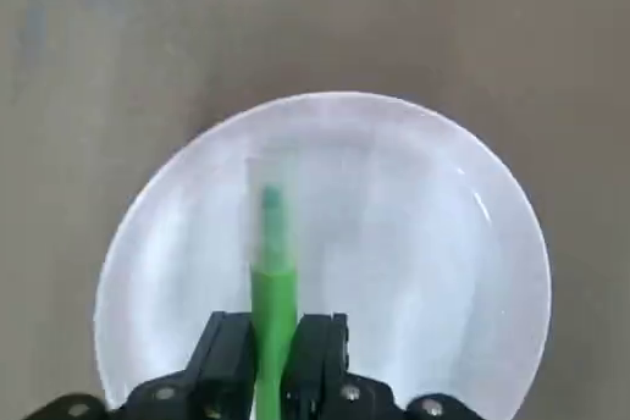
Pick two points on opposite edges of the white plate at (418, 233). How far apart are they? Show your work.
Physical span ≈ 17.5 cm
Edge pixels: (113, 242), (547, 267)
Span in pixels = sqrt((547 - 113)^2 + (267 - 242)^2) = 435 px
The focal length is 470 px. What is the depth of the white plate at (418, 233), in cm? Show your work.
Distance from the camera = focal length * physical span / span in pixels = 470 * 17.5 / 435 = 18.9 cm
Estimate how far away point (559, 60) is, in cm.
20.2
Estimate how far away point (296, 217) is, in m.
0.189
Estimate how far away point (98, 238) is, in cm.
18.9
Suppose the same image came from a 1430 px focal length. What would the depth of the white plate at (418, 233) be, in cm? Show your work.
Distance from the camera = focal length * physical span / span in pixels = 1430 * 17.5 / 435 = 57.5 cm
